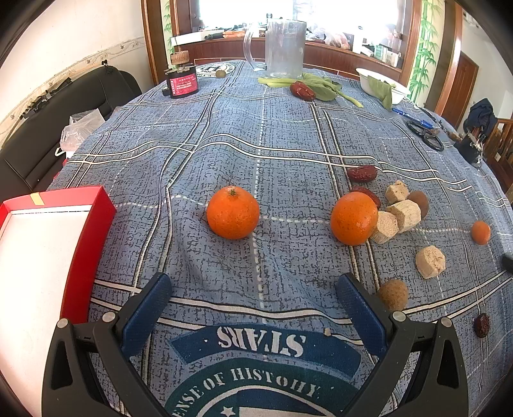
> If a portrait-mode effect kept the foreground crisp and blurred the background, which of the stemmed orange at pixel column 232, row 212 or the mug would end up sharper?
the stemmed orange
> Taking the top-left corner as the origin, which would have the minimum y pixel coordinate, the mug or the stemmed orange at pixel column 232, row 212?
the mug
